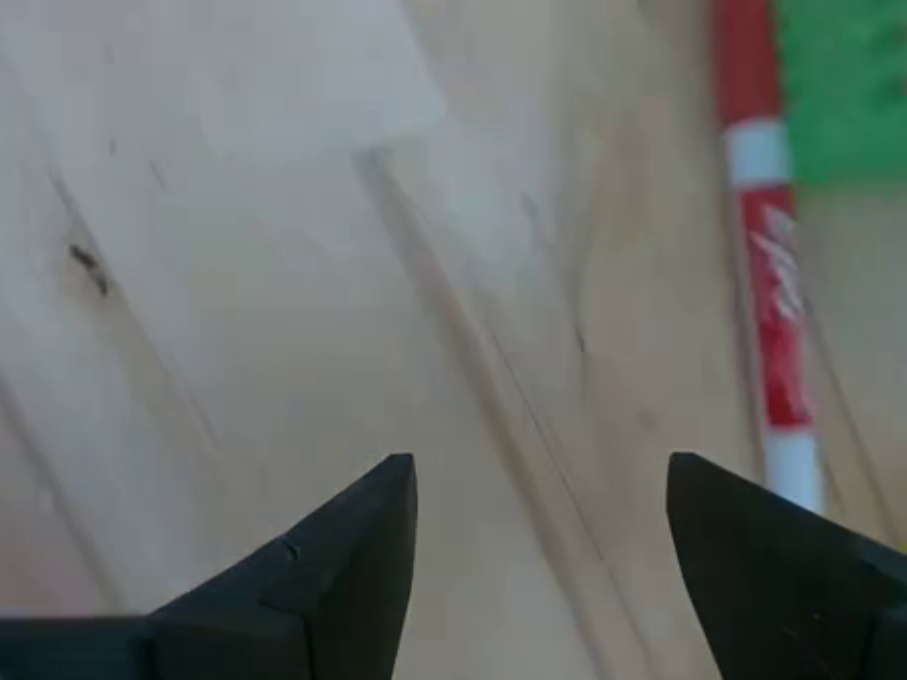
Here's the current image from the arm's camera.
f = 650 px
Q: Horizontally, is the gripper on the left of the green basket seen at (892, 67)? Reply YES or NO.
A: YES
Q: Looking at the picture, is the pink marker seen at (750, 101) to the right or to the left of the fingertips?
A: right
